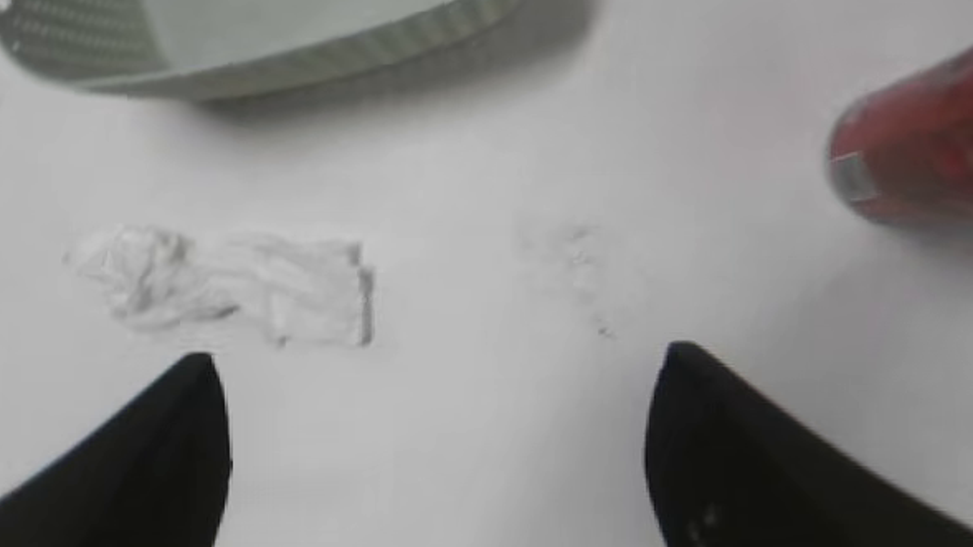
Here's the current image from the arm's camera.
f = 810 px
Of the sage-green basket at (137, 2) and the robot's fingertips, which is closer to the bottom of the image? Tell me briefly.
The robot's fingertips are closer to the bottom edge than the sage-green basket at (137, 2).
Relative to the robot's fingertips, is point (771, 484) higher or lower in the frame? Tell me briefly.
In the frame, point (771, 484) appears lower than the robot's fingertips.
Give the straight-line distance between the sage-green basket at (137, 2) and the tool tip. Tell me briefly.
0.312 m away.
